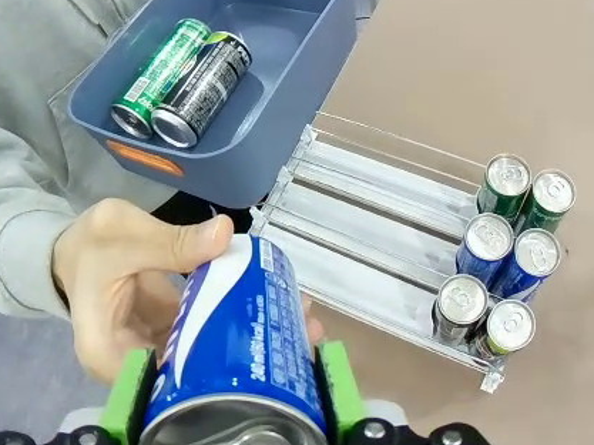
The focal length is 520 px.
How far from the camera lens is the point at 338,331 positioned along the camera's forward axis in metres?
0.632

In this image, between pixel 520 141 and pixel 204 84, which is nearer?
pixel 204 84

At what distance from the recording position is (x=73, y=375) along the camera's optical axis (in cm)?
158.6

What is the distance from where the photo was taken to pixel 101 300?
250 mm

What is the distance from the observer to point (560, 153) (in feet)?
2.220

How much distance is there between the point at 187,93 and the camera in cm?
46.5

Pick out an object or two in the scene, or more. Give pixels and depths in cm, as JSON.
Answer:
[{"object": "dispenser", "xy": [378, 221], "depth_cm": 67.6}]

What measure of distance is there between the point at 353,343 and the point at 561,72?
0.540 m

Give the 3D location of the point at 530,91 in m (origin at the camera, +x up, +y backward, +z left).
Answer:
(0.198, -0.726, -0.368)

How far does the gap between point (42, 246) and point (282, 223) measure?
430 mm

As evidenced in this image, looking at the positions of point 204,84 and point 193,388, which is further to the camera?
point 204,84

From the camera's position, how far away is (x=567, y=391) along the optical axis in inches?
21.61

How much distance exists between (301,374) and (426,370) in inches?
20.14

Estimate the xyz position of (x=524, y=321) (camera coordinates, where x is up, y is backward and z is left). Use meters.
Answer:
(-0.099, -0.477, -0.231)

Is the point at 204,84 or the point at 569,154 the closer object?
the point at 204,84

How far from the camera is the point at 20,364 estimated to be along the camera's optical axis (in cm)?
162.8

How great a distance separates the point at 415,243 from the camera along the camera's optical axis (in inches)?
25.81

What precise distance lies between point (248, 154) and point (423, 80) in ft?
1.503
